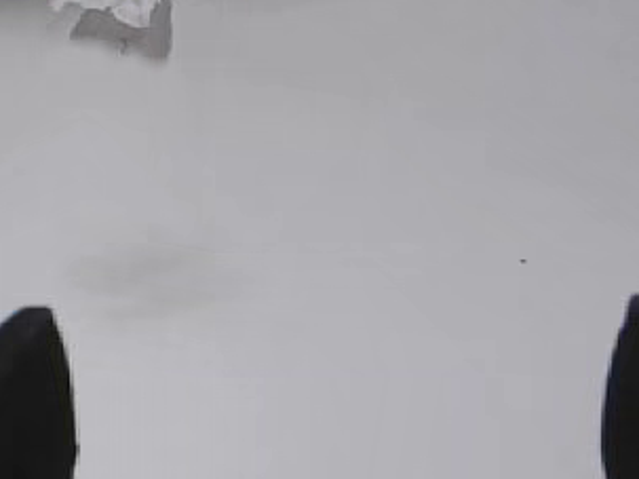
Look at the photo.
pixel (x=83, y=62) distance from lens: 43.8 cm
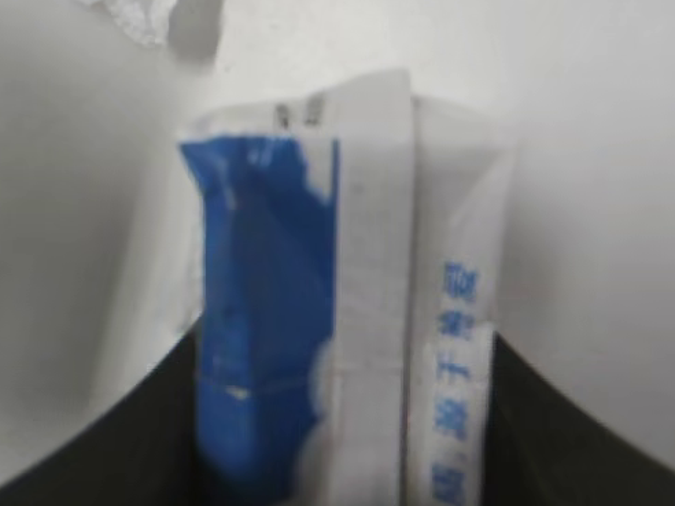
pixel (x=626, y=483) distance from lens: 6.7 cm
